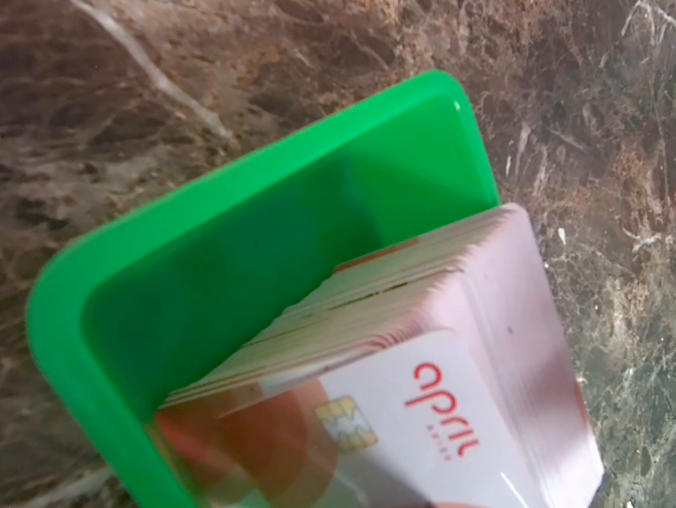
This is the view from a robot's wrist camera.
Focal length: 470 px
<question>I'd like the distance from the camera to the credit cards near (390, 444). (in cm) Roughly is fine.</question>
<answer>8</answer>
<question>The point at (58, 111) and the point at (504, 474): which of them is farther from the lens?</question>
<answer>point at (58, 111)</answer>
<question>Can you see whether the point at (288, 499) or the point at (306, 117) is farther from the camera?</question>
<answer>point at (306, 117)</answer>
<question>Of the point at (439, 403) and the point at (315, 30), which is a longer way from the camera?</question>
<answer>point at (315, 30)</answer>
